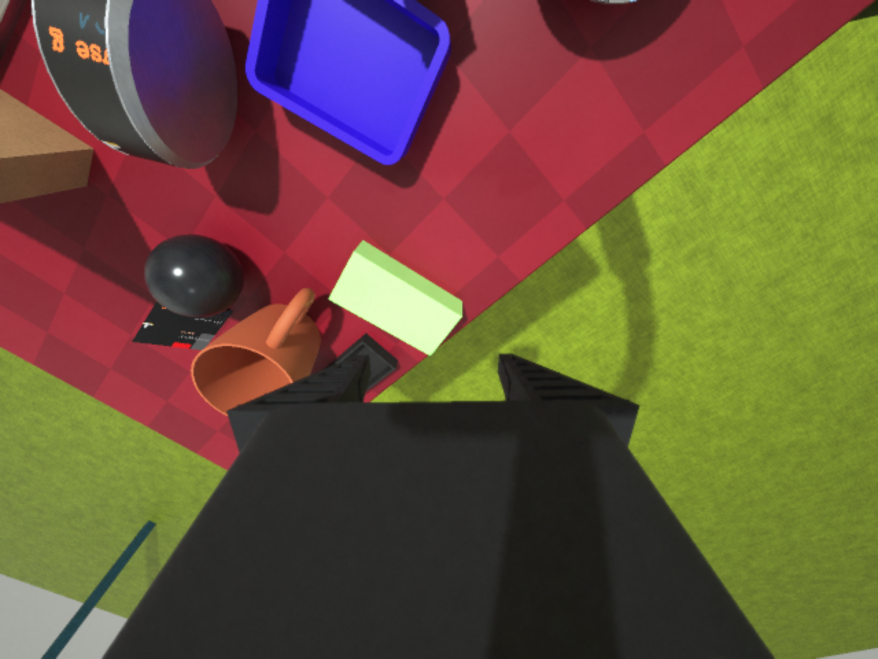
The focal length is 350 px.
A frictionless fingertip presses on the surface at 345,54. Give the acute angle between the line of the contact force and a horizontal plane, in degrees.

90

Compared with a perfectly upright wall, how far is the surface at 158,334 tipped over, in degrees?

53

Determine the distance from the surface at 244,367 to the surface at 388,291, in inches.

6

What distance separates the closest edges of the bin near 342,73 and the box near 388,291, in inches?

2

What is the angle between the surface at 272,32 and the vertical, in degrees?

0

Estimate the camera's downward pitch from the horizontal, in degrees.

58

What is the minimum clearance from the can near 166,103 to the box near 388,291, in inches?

4

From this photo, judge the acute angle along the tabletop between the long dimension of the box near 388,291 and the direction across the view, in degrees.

33

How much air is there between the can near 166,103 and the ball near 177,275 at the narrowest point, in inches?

2

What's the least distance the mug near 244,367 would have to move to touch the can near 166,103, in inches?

3

